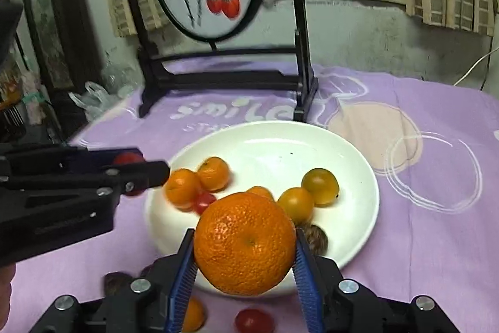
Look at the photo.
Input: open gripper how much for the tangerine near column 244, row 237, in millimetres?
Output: 40 millimetres
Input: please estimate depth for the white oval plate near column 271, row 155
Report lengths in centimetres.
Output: 36.3 centimetres
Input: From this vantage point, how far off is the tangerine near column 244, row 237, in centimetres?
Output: 9.7 centimetres
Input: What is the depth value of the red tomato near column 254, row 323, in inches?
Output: 7.2 inches
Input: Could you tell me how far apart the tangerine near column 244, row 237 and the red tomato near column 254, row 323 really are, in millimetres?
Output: 130 millimetres
